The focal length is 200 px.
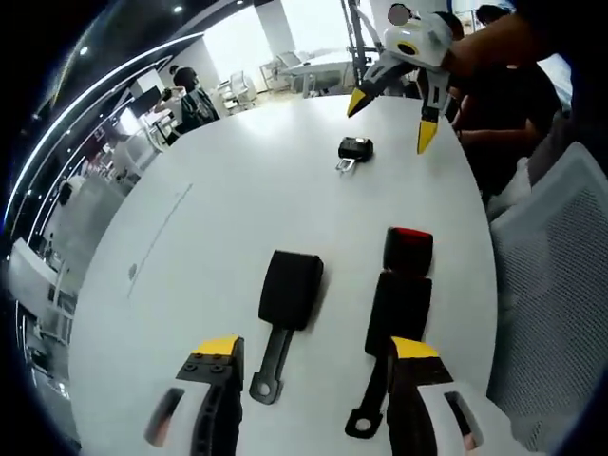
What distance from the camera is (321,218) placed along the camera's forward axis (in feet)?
0.853

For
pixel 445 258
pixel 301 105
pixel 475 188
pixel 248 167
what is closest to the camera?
pixel 445 258

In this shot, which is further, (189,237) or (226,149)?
(226,149)

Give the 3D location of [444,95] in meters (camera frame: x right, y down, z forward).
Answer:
(0.168, -0.189, 0.165)

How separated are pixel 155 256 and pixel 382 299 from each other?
0.400m

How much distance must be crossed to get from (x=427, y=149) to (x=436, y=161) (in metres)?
0.040

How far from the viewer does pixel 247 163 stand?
0.384 meters

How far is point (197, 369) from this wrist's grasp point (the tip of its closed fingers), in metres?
0.075

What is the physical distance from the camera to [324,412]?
5.41 inches

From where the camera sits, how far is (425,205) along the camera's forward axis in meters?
0.234

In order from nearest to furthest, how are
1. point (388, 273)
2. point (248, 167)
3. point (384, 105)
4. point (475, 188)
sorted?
point (388, 273)
point (475, 188)
point (248, 167)
point (384, 105)

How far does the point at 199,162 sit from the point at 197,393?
58.3 cm

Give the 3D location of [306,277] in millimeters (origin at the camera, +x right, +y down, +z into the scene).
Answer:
(-7, 35, 192)

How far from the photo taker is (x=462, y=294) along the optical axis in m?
0.165

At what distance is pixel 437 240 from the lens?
0.205 metres

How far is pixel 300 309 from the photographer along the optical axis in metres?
0.184

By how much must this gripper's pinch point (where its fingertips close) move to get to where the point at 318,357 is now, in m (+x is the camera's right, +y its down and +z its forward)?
(0.002, 0.052, 0.055)

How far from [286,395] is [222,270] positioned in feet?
0.579

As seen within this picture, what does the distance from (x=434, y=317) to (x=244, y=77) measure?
4.260 meters

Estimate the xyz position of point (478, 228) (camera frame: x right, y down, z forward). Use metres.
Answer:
(0.215, -0.018, 0.197)

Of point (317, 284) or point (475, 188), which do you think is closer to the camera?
point (317, 284)

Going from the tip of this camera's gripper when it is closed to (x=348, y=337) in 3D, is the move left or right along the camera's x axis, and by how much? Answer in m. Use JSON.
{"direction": "right", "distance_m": 0.030}

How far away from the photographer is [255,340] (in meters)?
0.191

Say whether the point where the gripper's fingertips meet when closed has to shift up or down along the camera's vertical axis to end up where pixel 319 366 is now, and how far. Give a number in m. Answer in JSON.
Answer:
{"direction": "down", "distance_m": 0.060}

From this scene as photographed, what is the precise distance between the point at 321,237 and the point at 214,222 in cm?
18.9

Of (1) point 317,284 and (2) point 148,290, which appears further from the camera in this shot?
(2) point 148,290

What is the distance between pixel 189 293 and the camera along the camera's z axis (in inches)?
9.56
